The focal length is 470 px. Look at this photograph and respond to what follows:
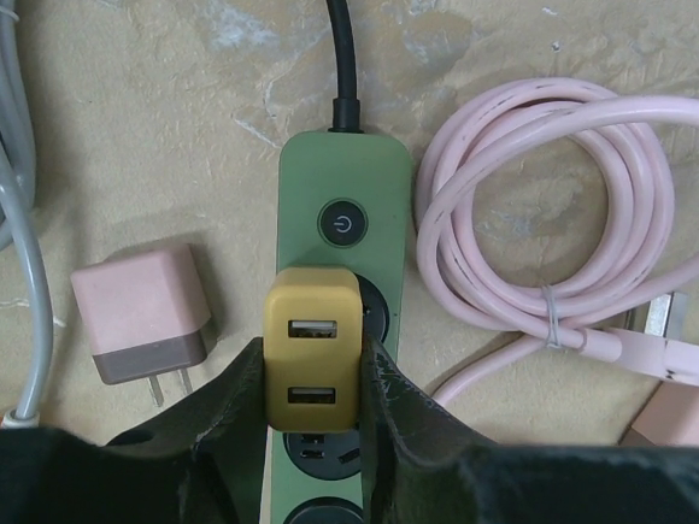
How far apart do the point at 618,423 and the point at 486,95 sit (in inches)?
5.99

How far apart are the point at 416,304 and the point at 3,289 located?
16.0 cm

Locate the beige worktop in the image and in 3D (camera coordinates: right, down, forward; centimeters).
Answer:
(134,46), at (-7.5, -7.5, 16.2)

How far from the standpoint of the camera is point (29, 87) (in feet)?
0.534

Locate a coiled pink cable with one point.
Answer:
(542, 215)

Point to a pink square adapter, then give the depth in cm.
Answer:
[146, 312], 15.4 cm

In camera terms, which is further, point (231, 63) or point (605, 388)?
point (605, 388)

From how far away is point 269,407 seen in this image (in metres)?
0.112

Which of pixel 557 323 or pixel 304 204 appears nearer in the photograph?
pixel 304 204

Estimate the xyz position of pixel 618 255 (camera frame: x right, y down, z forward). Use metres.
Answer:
(0.100, -0.002, 0.174)

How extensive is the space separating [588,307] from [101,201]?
0.599ft

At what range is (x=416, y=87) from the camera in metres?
0.170

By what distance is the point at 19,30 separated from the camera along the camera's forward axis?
0.159 meters

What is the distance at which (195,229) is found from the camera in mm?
176

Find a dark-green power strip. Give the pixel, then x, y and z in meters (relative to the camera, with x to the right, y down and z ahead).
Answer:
(346, 172), at (-0.001, -0.028, 0.147)

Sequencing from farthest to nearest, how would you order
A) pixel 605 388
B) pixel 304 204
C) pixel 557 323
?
pixel 605 388 → pixel 557 323 → pixel 304 204

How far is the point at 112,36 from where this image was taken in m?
0.161

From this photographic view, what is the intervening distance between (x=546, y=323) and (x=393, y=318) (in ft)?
0.196

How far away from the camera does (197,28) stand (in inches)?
6.39

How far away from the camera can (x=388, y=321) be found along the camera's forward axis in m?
0.155

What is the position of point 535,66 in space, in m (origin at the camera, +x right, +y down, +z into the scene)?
(0.068, -0.071, 0.171)
